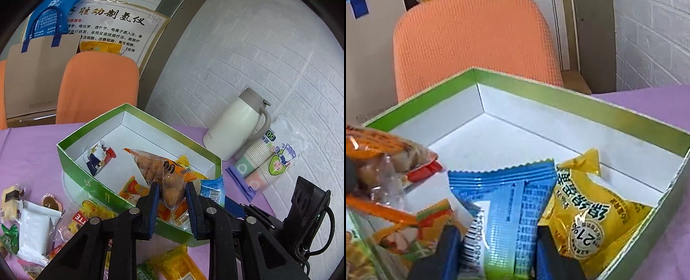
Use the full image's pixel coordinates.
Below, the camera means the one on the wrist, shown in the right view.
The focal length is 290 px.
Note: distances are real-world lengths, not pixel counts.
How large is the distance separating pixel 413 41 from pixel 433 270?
0.605 m

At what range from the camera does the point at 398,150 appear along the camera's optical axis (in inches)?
5.50

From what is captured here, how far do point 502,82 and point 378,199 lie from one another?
22.9 cm

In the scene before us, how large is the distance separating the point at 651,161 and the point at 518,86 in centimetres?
15.9

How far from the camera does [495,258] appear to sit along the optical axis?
3.91 inches

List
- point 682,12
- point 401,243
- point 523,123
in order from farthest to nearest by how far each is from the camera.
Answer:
point 682,12, point 523,123, point 401,243

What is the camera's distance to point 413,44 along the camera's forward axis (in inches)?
23.39

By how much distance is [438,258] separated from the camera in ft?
0.300

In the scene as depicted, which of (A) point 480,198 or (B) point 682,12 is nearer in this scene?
(A) point 480,198

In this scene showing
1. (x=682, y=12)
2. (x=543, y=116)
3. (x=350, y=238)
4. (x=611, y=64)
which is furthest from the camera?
(x=611, y=64)

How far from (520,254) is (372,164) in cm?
7.9

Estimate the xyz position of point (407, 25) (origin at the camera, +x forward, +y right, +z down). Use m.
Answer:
(0.585, -0.240, -0.259)

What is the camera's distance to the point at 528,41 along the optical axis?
0.601m

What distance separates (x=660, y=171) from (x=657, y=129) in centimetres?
3.7

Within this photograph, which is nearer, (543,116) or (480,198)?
(480,198)

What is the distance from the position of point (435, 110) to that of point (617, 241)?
0.258 meters

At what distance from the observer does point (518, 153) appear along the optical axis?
0.314 metres

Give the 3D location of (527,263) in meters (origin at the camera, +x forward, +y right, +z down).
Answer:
(0.099, 0.004, 0.044)

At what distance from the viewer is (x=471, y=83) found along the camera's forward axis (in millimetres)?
366

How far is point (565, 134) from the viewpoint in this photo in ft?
0.965

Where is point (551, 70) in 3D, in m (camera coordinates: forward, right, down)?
(0.615, 0.072, -0.148)

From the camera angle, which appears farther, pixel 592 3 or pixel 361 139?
pixel 592 3

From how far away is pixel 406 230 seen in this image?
0.195m
